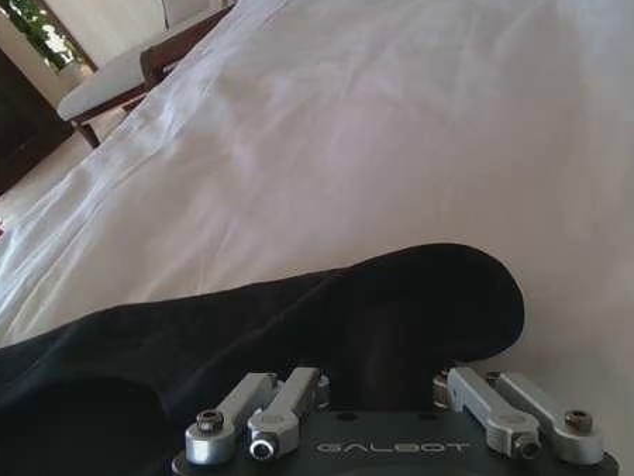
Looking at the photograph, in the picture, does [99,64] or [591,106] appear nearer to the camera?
[591,106]

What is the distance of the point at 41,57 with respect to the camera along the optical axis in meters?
4.852

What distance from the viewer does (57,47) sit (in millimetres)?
4896

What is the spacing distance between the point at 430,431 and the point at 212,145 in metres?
0.402

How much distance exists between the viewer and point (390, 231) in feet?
0.884

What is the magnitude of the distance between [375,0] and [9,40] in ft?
16.474

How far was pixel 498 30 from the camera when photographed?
36.2cm

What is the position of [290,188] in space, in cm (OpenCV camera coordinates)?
(-1.6, -3.2, 35.2)

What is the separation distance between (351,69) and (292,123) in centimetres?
7.2

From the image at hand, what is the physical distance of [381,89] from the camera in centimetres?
39.2

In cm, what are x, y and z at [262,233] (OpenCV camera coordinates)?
(-3.2, -0.3, 32.9)

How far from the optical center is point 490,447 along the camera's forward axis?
0.121 metres

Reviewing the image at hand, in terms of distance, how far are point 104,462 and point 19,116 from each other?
5092mm

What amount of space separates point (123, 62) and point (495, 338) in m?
3.738

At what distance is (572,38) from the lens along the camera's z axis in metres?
0.311

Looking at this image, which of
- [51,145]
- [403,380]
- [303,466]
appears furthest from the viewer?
[51,145]

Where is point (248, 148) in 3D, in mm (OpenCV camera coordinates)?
(-54, -71, 442)

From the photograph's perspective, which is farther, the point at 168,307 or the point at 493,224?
the point at 168,307

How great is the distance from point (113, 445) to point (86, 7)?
4.358 m

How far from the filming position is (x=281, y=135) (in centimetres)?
42.7

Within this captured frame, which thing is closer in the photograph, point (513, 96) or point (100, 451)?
point (100, 451)

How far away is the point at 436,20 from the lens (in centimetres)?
43.3

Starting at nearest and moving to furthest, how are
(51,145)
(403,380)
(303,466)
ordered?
(303,466), (403,380), (51,145)
